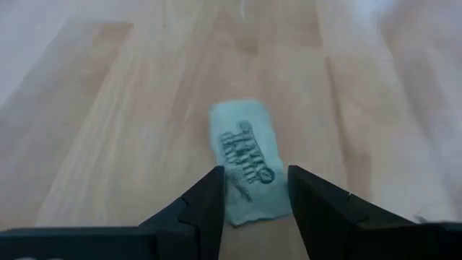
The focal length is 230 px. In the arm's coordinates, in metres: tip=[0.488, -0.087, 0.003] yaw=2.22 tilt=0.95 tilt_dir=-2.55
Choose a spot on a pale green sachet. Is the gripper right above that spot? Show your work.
Pale green sachet: at (245, 152)
Going straight down, the gripper lands at: (253, 174)
Offset right in the picture ~ -0.004 m
Offset up in the picture ~ 0.012 m
Picture right, in the arm's axes = (cos(yaw), sin(yaw)) = (cos(2.22), sin(2.22)) = (-0.605, 0.797)
Picture up, in the arm's axes = (-sin(yaw), cos(yaw)) = (-0.797, -0.605)
Move = offset right * picture right + offset up * picture up = -0.004 * (-0.605, 0.797) + 0.012 * (-0.797, -0.605) = (-0.007, -0.010) m
Target = tip + move = (0.488, -0.087) + (-0.007, -0.010) = (0.481, -0.097) m
Distance to move = sqrt((-0.007)**2 + (-0.010)**2) = 0.012 m
Lined up (within 0.02 m)? 0.012 < 0.02, so yes
